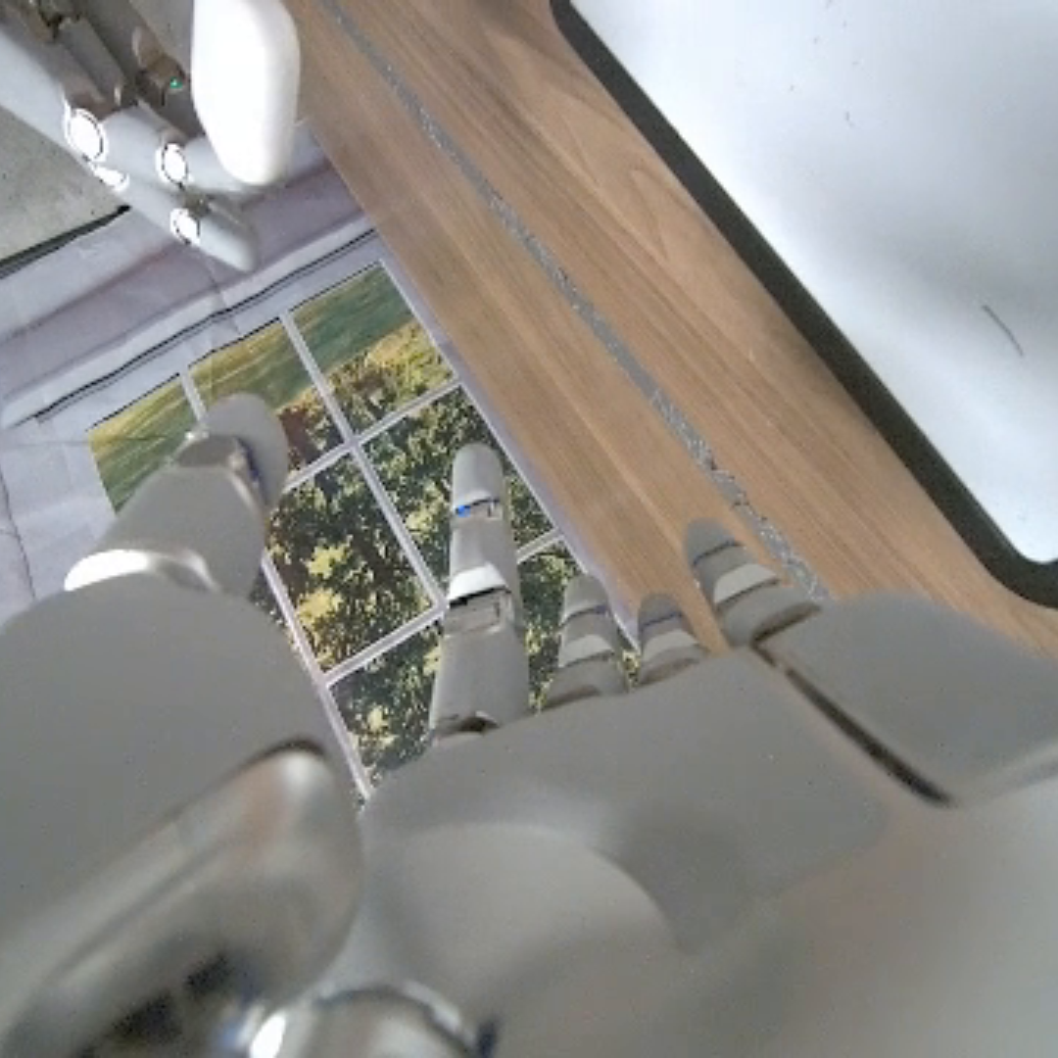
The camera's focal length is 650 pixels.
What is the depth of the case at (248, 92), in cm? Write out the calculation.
Physical span ≈ 3.2 cm
Edge pixels: (192, 92), (298, 92)
Span in pixels = 298 - 192 = 106 px
Depth = focal length × physical span / span in pixels = 650 × 3.2 / 106 = 19.6 cm
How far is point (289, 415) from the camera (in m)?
0.698
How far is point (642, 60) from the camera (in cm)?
23.1
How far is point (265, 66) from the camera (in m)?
0.188
